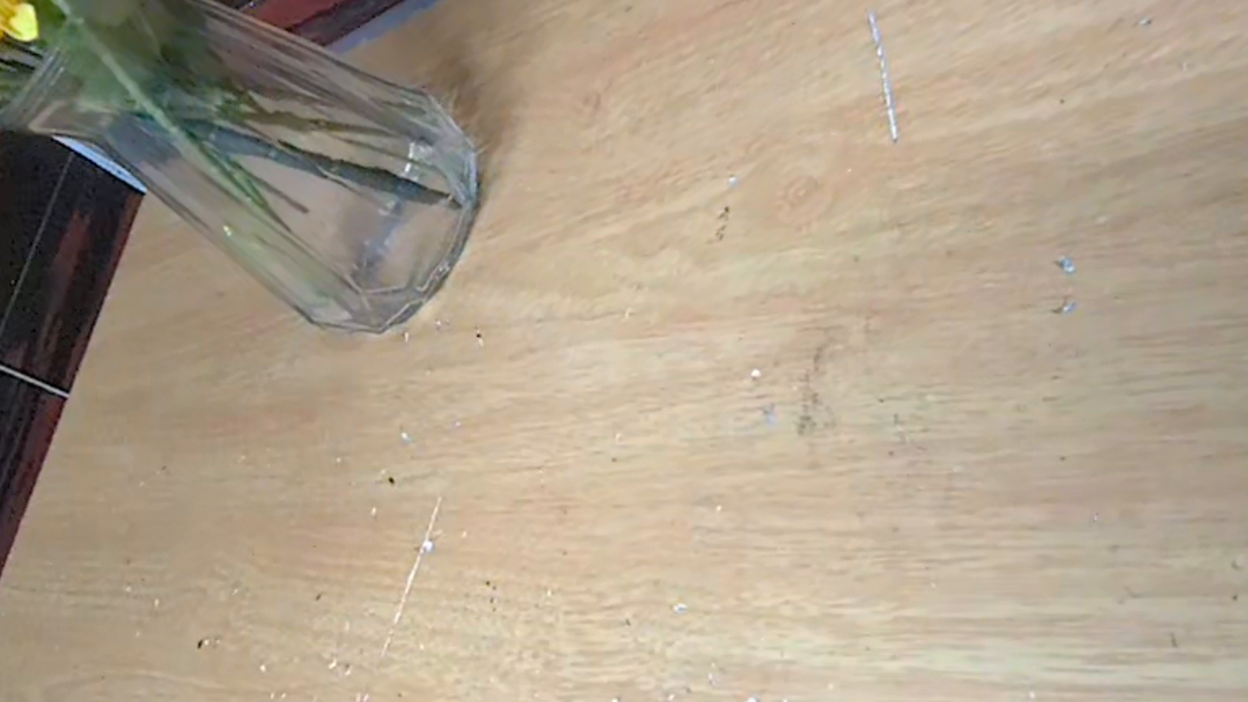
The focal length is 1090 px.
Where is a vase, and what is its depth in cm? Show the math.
Location: (321, 166)
Opposite edges: (75, 33), (456, 258)
Size in the image = sqrt((456 - 75)**2 + (258 - 33)**2) = 442 px
True size ~ 17.1 cm
Depth = focal length * true size / size in the image = 1090 * 17.1 / 442 = 42.2 cm
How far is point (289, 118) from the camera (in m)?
0.43
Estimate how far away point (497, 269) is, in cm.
45.2
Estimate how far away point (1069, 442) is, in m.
0.26
